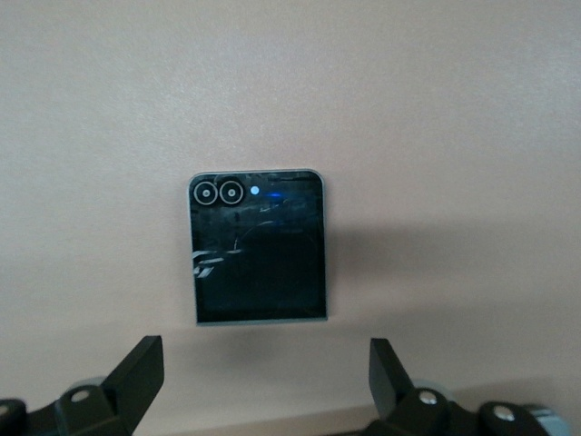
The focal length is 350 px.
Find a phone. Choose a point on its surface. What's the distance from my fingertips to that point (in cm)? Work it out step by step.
Where the fingertips would meet: pixel (269, 347), depth: about 16.4 cm
Phone: pixel (257, 220), depth: about 19.0 cm
Forward = object depth - fingertip depth = 19.0 - 16.4 = 2.6 cm
Right of the fingertips: about -0.8 cm
Down from the fingertips: about -5.9 cm
Straight-line distance = sqrt(forward^2 + right^2 + down^2) = sqrt(2.6^2 + (-0.8)^2 + (-5.9)^2) = 6.5 cm
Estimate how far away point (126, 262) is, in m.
0.20
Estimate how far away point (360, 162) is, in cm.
19.7
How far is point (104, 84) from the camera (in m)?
0.19
